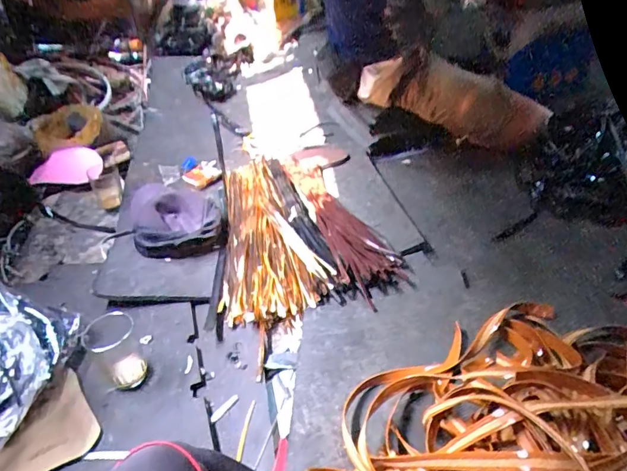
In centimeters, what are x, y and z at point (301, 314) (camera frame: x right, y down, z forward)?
(-1.8, 12.7, 70.8)

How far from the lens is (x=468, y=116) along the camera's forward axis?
39.34 inches

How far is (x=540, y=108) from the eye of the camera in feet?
3.095

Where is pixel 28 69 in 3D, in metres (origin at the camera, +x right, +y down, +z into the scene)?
(-1.049, -0.609, 1.632)

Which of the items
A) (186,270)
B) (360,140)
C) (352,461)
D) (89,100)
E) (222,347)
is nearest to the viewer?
(352,461)

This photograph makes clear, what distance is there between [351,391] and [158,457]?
276 mm

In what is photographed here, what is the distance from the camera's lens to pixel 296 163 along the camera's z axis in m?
1.101

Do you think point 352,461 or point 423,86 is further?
point 423,86

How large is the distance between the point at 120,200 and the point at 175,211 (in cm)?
16.4

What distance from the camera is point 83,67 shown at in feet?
4.711

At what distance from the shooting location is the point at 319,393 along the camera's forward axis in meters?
0.587

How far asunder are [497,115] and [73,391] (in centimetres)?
95.1

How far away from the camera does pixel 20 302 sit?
674mm

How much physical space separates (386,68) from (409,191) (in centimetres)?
28.4

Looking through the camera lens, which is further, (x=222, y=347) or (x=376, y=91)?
(x=376, y=91)

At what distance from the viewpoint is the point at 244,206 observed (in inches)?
37.36

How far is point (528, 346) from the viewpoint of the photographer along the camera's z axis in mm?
578

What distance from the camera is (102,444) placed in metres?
0.563

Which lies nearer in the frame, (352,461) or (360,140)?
(352,461)

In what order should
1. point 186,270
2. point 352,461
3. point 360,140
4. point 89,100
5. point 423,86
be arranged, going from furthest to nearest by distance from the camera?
point 89,100, point 360,140, point 423,86, point 186,270, point 352,461

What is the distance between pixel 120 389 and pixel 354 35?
0.942 metres

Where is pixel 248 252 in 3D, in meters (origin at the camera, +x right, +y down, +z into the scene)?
(-0.122, 0.032, 0.829)

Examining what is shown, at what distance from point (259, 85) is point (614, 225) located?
1.083 meters
